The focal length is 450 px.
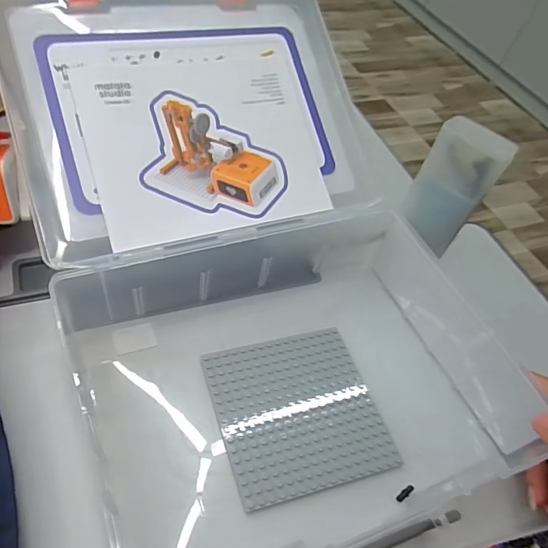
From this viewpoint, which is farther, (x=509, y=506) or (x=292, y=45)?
(x=292, y=45)

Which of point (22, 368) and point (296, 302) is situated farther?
point (296, 302)

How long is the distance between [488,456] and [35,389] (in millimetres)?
365

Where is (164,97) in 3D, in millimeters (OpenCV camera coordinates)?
(-95, -150, 390)

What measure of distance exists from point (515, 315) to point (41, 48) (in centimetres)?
53.3

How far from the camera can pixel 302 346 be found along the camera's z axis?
1.279 feet

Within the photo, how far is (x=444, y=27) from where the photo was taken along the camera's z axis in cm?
225.1

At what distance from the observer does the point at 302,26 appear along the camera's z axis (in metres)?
0.46

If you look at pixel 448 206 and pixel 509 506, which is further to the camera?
pixel 448 206

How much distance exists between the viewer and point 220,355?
0.37 metres

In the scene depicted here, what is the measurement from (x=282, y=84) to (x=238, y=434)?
319 mm

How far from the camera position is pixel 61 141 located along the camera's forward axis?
0.35 meters

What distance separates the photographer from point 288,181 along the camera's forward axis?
412 mm

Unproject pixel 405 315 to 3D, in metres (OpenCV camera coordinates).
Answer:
(0.125, 0.041, 0.439)

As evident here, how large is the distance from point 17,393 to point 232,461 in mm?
173

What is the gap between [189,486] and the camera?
0.30m

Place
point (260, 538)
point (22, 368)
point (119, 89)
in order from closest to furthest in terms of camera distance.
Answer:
point (260, 538)
point (22, 368)
point (119, 89)

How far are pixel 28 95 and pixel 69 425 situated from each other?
26.0 cm

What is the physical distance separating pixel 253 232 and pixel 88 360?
0.17 meters

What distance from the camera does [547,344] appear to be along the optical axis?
48.9 centimetres

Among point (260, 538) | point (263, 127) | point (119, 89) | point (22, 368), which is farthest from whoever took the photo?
point (263, 127)

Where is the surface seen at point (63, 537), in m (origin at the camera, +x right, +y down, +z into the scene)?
(-0.138, 0.174, 0.268)

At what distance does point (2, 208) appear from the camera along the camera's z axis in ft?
1.18
